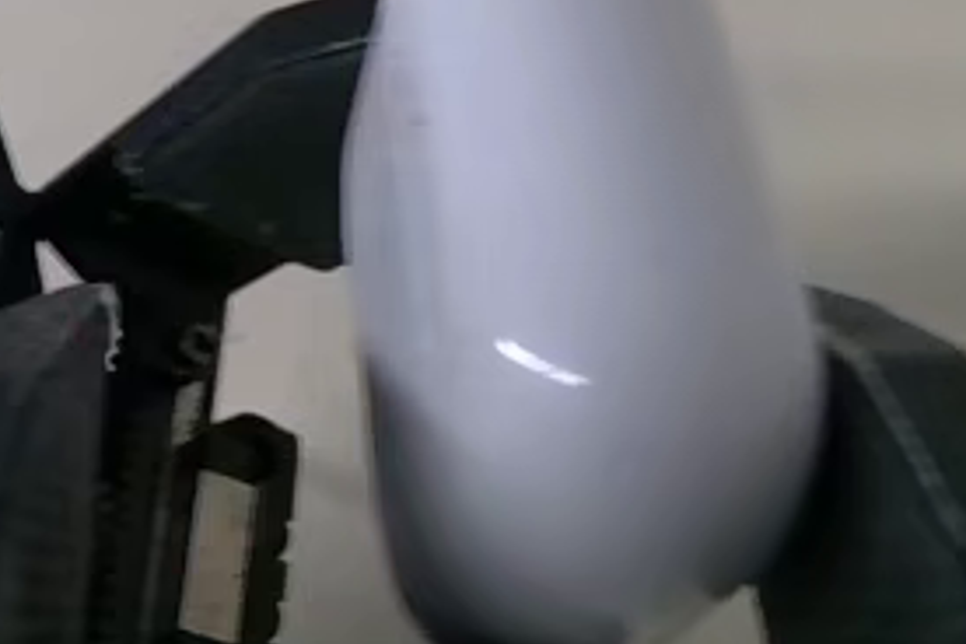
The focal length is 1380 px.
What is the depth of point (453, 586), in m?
0.081
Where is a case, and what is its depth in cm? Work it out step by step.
Position in the image: (561, 218)
Opposite edges: (356, 287), (776, 229)
Apparent size = sqrt((776 - 356)**2 + (287 - 229)**2) = 424 px
Physical size ~ 2.5 cm
Distance from the camera = focal length * physical size / apparent size = 1380 * 2.5 / 424 = 8.1 cm
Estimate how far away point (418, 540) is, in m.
0.082
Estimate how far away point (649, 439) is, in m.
0.073
